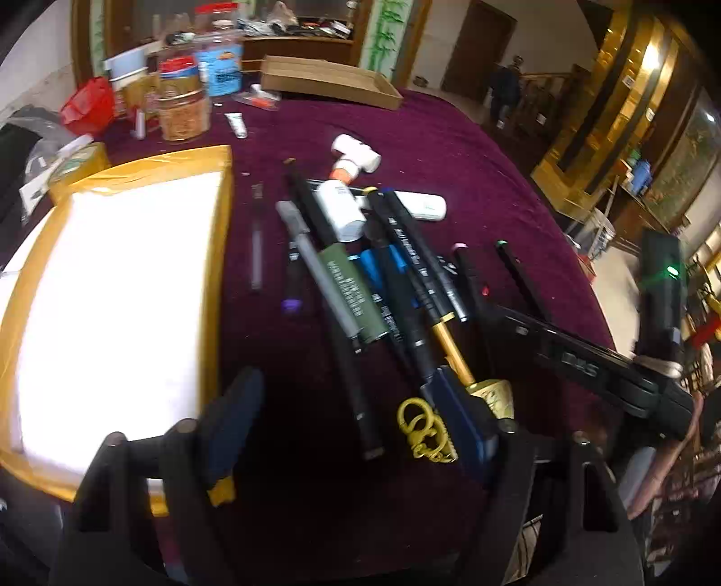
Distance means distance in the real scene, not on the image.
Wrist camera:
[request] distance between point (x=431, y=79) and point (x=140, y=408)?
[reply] About 503.2 cm.
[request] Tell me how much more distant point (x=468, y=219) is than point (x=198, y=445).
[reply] About 25.7 cm.
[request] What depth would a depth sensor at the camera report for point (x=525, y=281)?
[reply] About 26.4 cm.
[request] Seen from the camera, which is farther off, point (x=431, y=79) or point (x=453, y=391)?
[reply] Point (x=431, y=79).
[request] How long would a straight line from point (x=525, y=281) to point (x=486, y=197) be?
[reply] About 16.8 cm.
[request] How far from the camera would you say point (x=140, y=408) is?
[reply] About 13.3 cm.
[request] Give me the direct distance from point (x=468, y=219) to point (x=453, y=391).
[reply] About 28.7 cm.
